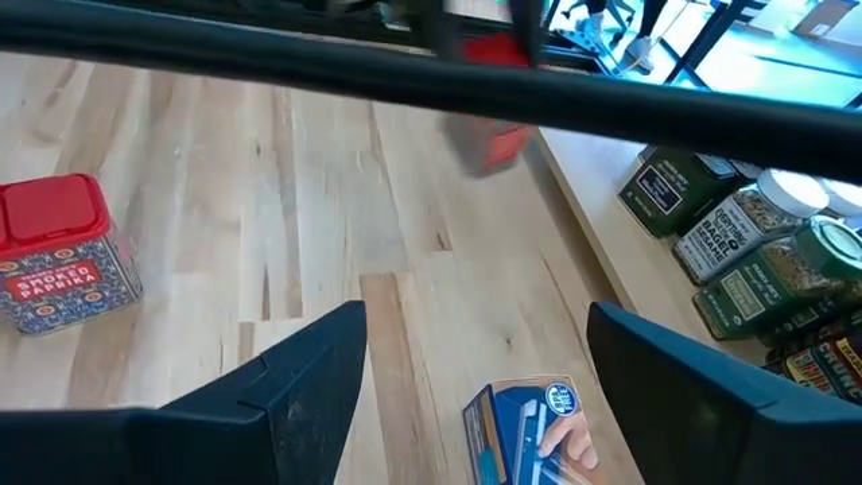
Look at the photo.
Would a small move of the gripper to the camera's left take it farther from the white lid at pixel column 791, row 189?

yes

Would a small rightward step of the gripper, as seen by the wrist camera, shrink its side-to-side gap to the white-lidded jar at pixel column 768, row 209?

yes

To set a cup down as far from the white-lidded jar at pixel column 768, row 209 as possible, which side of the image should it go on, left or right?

left

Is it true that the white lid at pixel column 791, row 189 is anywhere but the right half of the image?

no

